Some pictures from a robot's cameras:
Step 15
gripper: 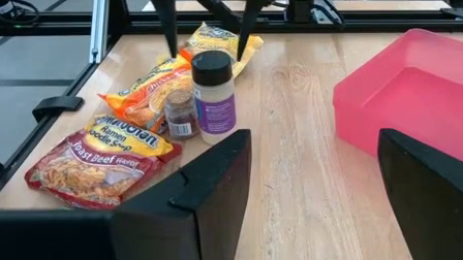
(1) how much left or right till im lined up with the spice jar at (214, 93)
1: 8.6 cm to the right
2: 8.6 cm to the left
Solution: 2
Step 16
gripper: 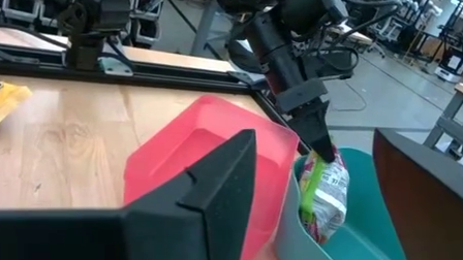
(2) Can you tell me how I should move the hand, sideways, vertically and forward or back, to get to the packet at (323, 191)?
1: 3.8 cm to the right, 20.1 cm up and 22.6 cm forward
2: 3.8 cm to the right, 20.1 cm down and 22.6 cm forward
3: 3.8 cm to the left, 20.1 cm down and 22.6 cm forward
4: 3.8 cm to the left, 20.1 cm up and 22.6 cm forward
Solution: 2
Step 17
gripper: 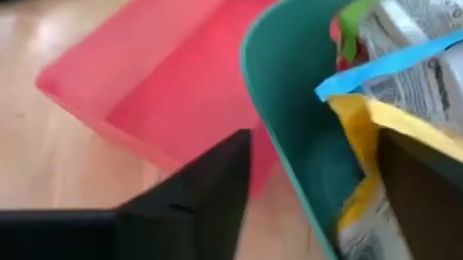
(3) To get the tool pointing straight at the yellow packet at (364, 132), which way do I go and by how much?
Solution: 1.6 cm to the right and 0.3 cm up
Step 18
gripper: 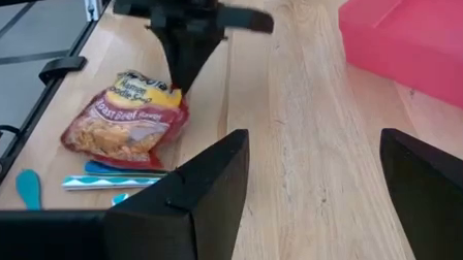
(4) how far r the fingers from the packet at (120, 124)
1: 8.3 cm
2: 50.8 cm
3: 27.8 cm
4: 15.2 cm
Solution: 3
